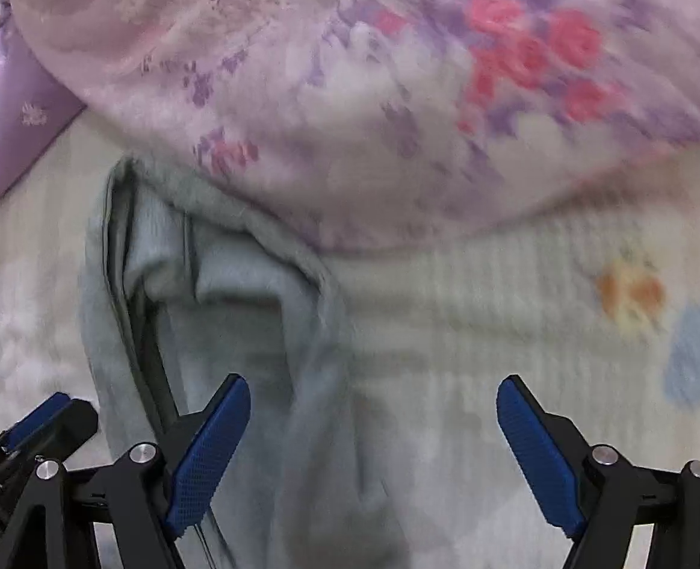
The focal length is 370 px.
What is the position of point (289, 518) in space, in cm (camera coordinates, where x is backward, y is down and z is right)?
(-15.9, 11.8, -3.2)

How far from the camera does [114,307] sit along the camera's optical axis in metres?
0.161

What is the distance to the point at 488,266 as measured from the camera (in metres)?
0.154

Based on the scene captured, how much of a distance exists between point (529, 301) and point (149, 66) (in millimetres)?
243

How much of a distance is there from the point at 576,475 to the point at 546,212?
11.7cm

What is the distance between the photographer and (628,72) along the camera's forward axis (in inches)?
2.93

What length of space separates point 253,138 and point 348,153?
0.156ft

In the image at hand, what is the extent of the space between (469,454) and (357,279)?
0.321 feet

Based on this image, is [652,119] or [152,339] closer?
[652,119]

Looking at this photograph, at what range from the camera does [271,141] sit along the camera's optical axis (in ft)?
0.474

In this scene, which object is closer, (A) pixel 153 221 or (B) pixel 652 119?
(B) pixel 652 119

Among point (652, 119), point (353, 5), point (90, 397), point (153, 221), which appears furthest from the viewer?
point (90, 397)

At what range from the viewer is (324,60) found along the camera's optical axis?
12.0 cm

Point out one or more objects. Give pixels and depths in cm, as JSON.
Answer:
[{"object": "patterned sheet", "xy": [552, 342], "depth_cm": 14.3}]

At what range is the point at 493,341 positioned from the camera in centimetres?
15.2

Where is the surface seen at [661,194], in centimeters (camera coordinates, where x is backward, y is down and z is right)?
(-12.5, -4.3, 14.6)

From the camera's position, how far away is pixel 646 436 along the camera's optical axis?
123 millimetres

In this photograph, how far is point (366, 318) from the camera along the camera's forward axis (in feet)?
0.564
